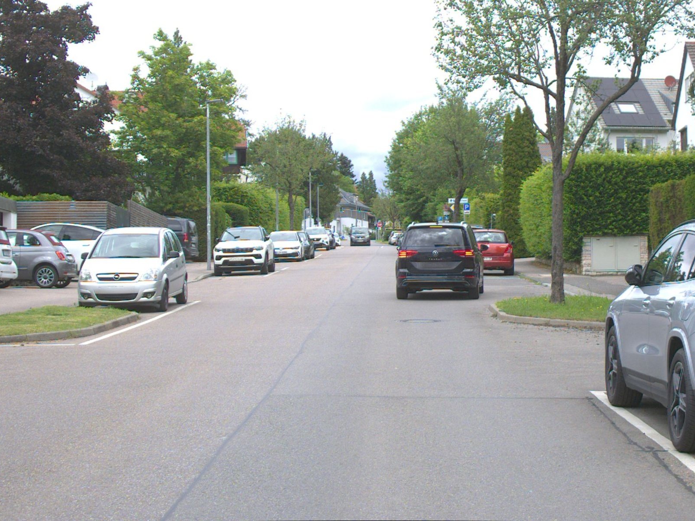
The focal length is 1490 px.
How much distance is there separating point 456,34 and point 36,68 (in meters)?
44.2

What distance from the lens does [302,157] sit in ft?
256

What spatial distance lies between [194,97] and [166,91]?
155 cm

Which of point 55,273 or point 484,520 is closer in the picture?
point 484,520

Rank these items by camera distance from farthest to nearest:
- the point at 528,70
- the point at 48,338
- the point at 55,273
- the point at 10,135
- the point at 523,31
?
the point at 10,135 → the point at 55,273 → the point at 528,70 → the point at 523,31 → the point at 48,338

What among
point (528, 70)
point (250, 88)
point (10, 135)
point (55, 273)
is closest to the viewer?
point (528, 70)

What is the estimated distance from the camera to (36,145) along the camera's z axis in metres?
62.9

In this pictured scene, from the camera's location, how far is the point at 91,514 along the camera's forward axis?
26.7ft

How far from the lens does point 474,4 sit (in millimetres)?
26011

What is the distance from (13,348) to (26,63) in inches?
1800

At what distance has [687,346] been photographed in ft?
33.8

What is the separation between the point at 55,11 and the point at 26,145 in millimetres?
6067

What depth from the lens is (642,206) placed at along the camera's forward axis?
46.2 meters

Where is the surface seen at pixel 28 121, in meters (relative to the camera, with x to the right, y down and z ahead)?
(-13.49, -5.86, 63.20)

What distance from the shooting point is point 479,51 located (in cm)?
2581

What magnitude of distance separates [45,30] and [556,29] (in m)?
44.4

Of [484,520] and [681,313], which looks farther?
[681,313]

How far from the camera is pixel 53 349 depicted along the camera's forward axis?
64.0ft

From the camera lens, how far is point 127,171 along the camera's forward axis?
220 ft

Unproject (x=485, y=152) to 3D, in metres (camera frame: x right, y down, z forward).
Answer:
(7.19, -5.62, 77.50)

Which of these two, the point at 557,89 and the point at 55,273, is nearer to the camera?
the point at 557,89

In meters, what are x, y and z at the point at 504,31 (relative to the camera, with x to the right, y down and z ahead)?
(2.57, -3.73, 24.36)

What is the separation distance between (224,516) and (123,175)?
57.3 metres
